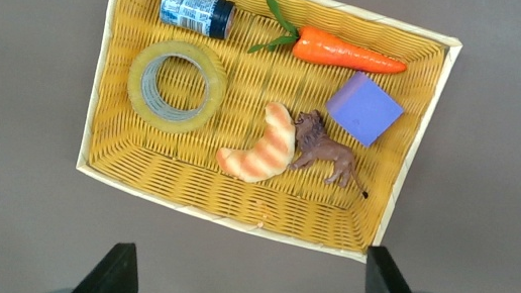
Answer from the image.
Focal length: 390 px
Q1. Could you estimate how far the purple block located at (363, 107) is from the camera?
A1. 0.450 m

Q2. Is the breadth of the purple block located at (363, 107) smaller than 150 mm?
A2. yes

